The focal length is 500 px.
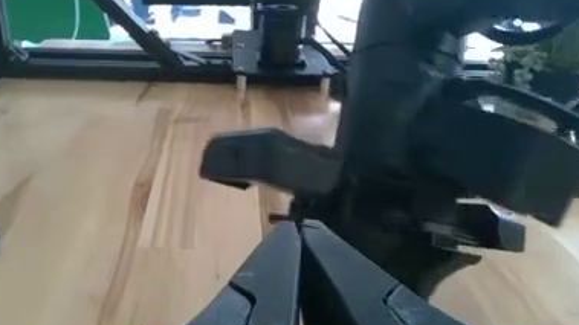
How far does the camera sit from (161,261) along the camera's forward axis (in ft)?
1.070

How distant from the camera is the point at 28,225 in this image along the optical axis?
0.347 meters

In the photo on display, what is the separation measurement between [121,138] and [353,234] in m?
0.329

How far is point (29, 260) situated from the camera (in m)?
0.315

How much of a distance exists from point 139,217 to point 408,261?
0.216m

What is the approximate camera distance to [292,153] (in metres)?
0.193

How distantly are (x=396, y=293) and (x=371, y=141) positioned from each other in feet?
0.500

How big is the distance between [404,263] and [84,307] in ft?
0.611

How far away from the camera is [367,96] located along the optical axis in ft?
0.730

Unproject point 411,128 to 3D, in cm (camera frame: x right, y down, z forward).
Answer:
(5.2, -1.4, 21.6)

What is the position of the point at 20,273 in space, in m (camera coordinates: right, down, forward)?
(-0.172, 0.071, 0.303)

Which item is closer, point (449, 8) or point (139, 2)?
point (449, 8)

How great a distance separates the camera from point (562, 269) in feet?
1.170

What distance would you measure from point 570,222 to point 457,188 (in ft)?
0.812

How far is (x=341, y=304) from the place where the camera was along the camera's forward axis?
70 mm

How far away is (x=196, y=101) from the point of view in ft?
1.896

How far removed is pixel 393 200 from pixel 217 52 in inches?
20.11

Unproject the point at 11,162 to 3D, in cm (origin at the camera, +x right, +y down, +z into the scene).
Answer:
(-24.9, 0.0, 42.3)

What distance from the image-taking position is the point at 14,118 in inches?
19.75

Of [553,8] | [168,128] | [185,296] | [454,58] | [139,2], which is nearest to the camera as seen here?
[553,8]

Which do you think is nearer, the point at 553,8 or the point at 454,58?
the point at 553,8

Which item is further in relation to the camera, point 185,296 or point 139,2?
point 139,2

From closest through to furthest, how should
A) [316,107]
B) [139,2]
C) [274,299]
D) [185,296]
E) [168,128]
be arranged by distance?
[274,299] → [185,296] → [168,128] → [316,107] → [139,2]
